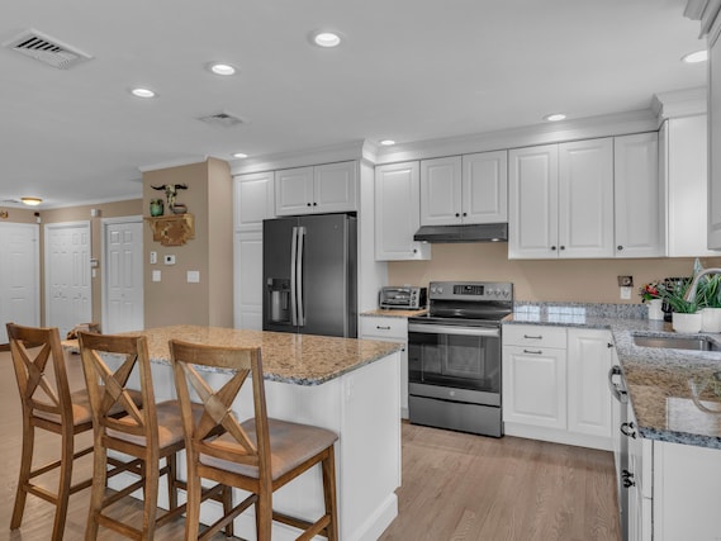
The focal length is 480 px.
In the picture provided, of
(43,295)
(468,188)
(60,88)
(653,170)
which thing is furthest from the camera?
(43,295)

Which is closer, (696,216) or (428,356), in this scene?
(696,216)

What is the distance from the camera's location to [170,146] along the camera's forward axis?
4.14 m

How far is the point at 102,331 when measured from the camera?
6.92m

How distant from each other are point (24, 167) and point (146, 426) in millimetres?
4492

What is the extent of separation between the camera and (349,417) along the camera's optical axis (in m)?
2.02

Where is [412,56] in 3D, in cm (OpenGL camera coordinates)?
(26, 110, -244)

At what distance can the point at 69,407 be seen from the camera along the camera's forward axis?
204cm

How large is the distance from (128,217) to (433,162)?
4795 mm

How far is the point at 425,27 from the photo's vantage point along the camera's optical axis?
84.9 inches

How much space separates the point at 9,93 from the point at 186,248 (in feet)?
6.84

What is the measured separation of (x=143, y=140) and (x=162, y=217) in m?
0.99

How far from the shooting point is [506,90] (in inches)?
115

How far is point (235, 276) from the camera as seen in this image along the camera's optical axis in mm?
4751

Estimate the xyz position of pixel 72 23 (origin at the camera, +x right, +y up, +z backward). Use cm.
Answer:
(-125, 108, -206)

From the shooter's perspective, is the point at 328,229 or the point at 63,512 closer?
the point at 63,512

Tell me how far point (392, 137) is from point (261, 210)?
4.88 ft

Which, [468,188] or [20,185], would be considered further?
[20,185]

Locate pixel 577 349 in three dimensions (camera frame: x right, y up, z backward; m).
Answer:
(1.48, -0.54, -3.29)

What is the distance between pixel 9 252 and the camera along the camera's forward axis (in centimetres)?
768

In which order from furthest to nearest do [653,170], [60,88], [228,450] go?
[653,170]
[60,88]
[228,450]

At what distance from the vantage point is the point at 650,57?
249 centimetres

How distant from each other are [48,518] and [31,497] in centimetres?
32
